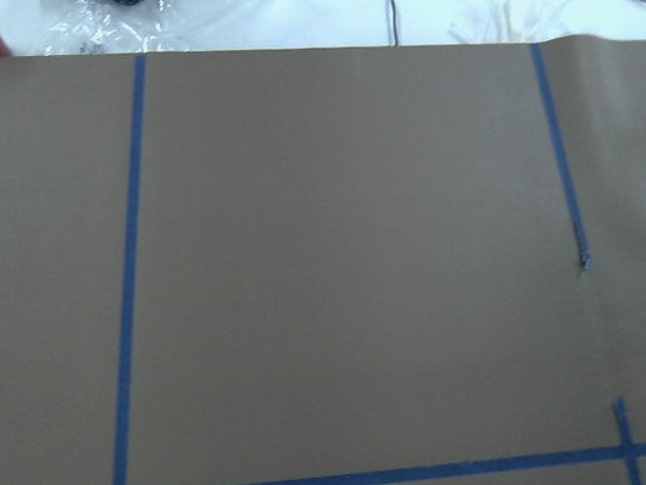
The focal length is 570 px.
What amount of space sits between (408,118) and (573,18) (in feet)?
1.166

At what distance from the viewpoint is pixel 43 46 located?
2.161 feet

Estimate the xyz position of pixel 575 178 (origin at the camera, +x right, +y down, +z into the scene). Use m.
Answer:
(0.242, -0.061, 0.540)

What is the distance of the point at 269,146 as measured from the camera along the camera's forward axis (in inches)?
20.81

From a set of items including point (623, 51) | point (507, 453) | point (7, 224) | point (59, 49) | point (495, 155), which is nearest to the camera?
point (507, 453)

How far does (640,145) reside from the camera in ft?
1.832

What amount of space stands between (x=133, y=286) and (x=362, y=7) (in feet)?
1.531

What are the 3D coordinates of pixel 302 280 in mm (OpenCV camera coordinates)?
(-17, 33, 487)

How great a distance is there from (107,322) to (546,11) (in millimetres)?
657

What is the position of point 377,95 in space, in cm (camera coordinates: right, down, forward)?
(5.3, -14.4, 55.6)

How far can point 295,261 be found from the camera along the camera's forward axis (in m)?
0.492

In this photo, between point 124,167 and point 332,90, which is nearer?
point 124,167

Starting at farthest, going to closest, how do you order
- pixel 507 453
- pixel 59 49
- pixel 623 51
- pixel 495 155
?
pixel 59 49 → pixel 623 51 → pixel 495 155 → pixel 507 453

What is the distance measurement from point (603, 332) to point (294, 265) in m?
0.275

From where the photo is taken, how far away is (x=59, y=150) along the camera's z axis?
512 millimetres

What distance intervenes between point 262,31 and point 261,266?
351mm

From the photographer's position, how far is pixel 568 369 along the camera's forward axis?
0.476 metres

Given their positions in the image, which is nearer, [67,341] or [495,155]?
[67,341]

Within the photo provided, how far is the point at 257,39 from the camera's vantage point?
0.695 metres

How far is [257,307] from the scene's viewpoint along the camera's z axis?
0.476m

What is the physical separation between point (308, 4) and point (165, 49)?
0.189m

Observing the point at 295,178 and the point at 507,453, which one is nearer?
the point at 507,453

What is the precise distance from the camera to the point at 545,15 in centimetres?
73.8
